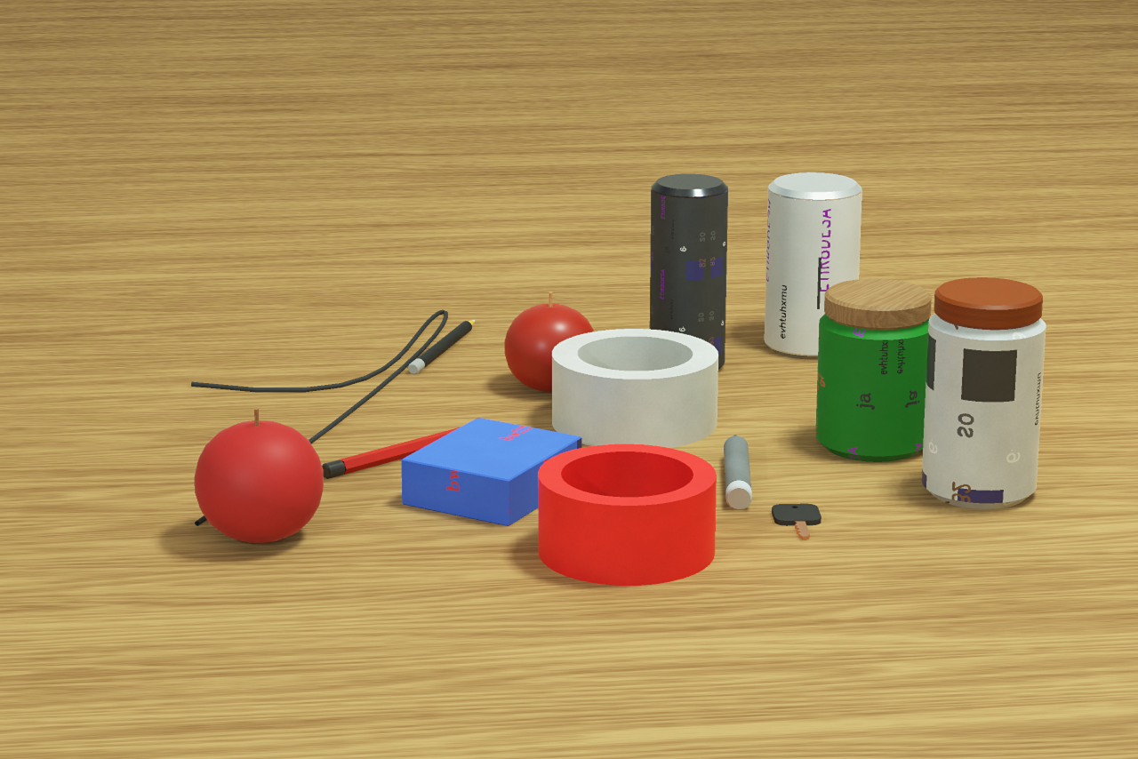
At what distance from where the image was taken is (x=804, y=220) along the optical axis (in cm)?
184.4

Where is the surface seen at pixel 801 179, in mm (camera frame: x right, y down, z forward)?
(165, -142, 1877)

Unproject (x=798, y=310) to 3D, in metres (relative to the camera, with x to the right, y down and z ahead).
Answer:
(0.162, -0.049, 1.865)

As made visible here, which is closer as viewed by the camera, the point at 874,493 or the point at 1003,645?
the point at 1003,645

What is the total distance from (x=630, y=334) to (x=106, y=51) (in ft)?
4.386

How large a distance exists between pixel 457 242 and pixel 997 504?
709 millimetres

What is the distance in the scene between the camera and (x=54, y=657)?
1391 mm

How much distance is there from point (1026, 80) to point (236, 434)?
1482 mm

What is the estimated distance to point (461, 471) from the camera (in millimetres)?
1575

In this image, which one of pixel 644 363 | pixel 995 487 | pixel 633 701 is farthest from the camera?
pixel 644 363

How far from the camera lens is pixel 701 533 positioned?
1.496 m

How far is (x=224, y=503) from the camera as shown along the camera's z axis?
4.960ft

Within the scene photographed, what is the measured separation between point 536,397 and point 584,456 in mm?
257

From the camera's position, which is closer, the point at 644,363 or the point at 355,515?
the point at 355,515

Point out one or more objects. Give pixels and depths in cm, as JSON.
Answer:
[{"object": "jar", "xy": [872, 370], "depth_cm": 165.1}, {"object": "can", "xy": [689, 257], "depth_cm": 180.9}]

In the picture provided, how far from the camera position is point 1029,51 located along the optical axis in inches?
116.06

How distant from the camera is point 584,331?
5.869ft

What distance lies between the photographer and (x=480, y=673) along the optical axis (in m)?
1.372
